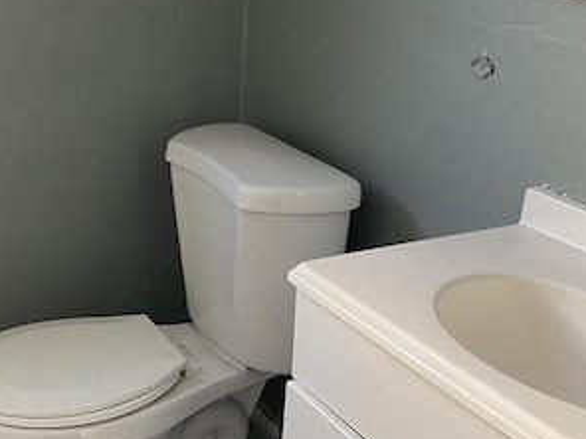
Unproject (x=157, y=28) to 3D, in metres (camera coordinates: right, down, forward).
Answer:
(-0.28, -0.39, 2.02)

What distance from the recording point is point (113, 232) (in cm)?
212

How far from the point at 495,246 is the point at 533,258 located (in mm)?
55

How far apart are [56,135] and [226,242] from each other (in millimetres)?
438

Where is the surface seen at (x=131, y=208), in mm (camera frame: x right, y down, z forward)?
(-344, -23, 2121)

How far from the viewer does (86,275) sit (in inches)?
83.4

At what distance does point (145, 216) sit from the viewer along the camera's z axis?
215 centimetres

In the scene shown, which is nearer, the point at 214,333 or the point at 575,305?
the point at 575,305

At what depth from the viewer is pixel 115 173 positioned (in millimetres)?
2074

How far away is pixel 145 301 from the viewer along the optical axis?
2.23 meters

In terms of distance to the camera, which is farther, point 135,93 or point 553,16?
point 135,93

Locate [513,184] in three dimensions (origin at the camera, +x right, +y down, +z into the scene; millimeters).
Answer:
(338, -55, 1572)

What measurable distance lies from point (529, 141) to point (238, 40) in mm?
812

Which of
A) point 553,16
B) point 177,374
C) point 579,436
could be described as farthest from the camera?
point 177,374

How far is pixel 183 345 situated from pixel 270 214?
14.2 inches

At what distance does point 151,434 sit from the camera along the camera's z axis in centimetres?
172

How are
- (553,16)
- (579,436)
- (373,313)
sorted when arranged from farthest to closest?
(553,16) > (373,313) > (579,436)

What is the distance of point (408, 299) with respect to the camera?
1244mm

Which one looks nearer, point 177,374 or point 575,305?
point 575,305

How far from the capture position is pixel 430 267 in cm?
135

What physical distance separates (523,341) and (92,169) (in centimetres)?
102

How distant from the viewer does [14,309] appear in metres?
2.06

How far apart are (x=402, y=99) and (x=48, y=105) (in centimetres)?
70
